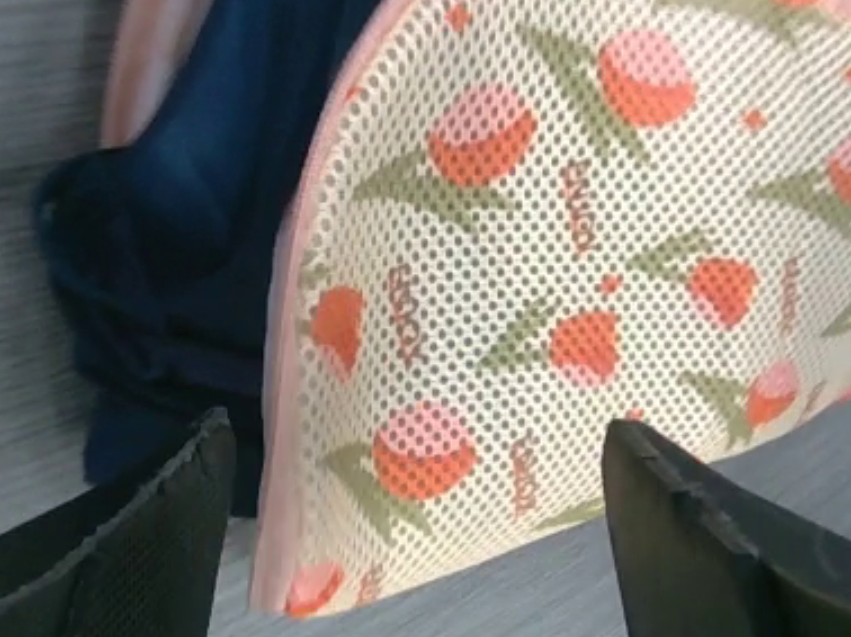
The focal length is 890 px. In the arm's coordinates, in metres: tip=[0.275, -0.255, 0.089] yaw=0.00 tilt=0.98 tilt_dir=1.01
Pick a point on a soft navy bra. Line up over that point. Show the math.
Soft navy bra: at (221, 185)
Going straight down, the gripper lands at: (346, 410)
Error right in the image ~ -0.020 m
Error up in the image ~ 0.042 m
Image right, in the arm's axes = (cos(yaw), sin(yaw)) = (cos(0.00), sin(0.00)) = (1.000, 0.000)
Image up, in the arm's axes = (-sin(yaw), cos(yaw)) = (0.000, 1.000)
Move = error right * image right + error up * image up = -0.020 * (1.000, 0.000) + 0.042 * (0.000, 1.000) = (-0.020, 0.042) m
Goal = tip + move = (0.275, -0.255) + (-0.020, 0.042) = (0.255, -0.213) m
Length of the move = sqrt((-0.020)**2 + 0.042**2) = 0.047 m
Lined up before the move (within 0.02 m)? 0.047 >= 0.02, so no
